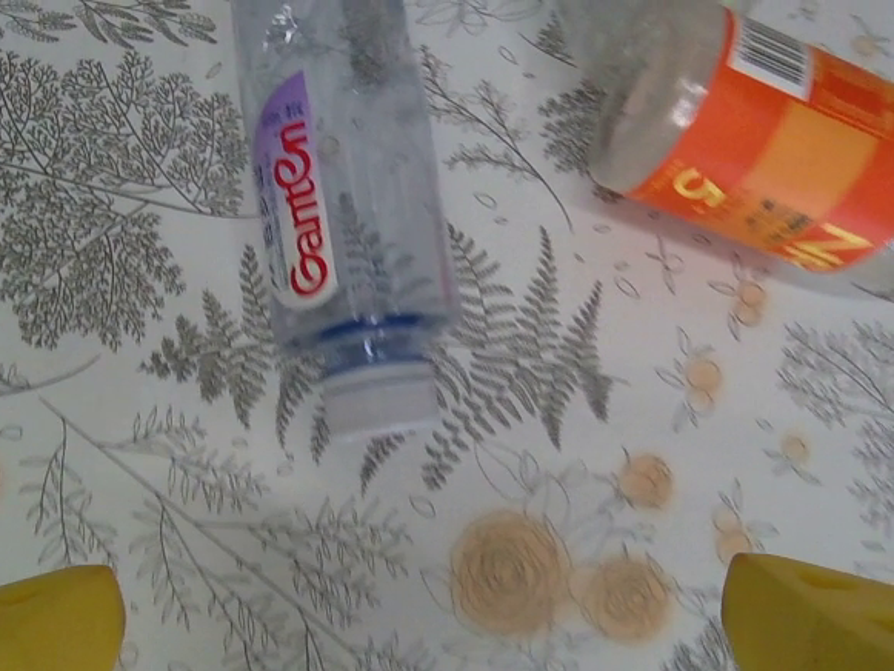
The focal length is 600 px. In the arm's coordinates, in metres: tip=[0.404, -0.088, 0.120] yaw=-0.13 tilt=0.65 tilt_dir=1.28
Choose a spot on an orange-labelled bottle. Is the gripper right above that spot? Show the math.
Orange-labelled bottle: at (763, 139)
Spot straight below the gripper: (378, 535)
Offset right in the image ≈ 0.105 m
Offset up in the image ≈ 0.109 m
Image right, in the arm's axes = (cos(yaw), sin(yaw)) = (cos(-0.13), sin(-0.13)) = (0.992, -0.130)
Image up, in the arm's axes = (-sin(yaw), cos(yaw)) = (0.130, 0.992)
Move = offset right × image right + offset up × image up = 0.105 × (0.992, -0.130) + 0.109 × (0.130, 0.992) = (0.118, 0.094) m
Goal = tip + move = (0.404, -0.088) + (0.118, 0.094) = (0.522, 0.006) m
Length of the move = √(0.118² + 0.094²) = 0.151 m
Lined up (within 0.02 m)? 0.151 ≥ 0.02, so no
